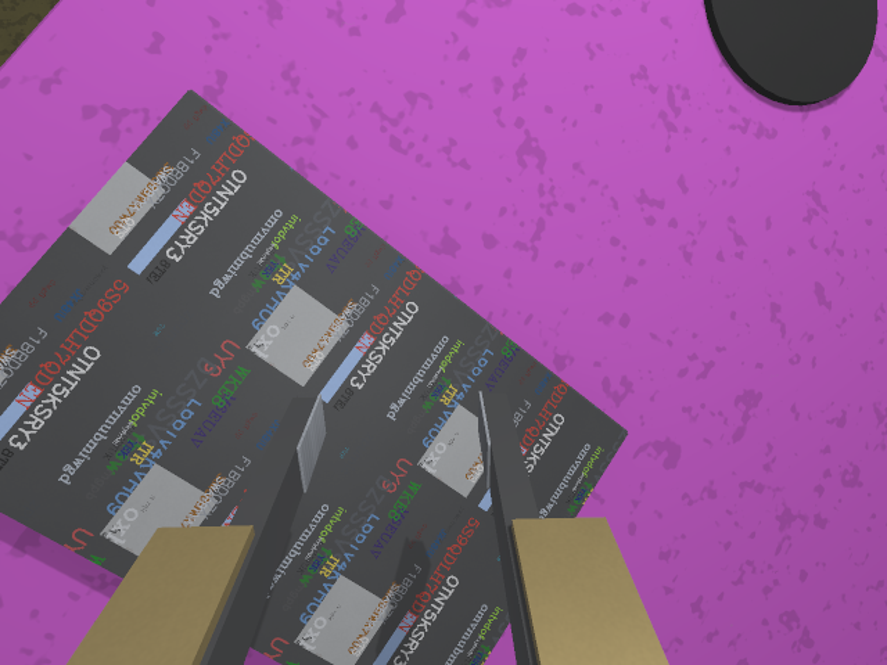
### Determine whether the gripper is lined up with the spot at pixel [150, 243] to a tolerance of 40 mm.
No.

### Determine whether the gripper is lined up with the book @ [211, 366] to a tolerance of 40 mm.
No.

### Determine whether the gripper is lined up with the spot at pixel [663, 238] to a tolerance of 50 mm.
No.

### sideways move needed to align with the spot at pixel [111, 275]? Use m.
0.092 m left.

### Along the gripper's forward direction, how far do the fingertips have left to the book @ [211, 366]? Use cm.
~3.1 cm.

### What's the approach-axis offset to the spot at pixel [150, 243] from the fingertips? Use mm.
~43 mm.

